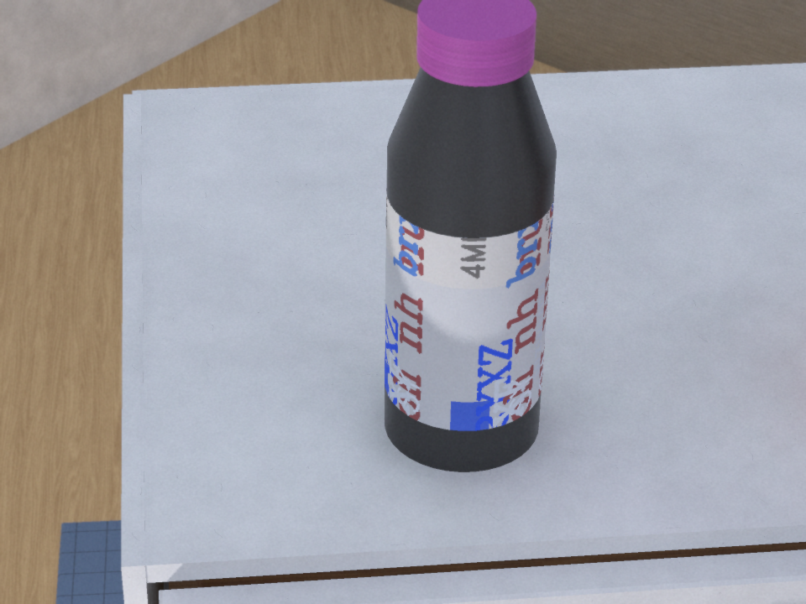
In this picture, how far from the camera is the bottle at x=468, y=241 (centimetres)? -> 54.3
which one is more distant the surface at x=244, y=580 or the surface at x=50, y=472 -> surface at x=50, y=472
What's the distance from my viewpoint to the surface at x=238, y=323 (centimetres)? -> 64.5
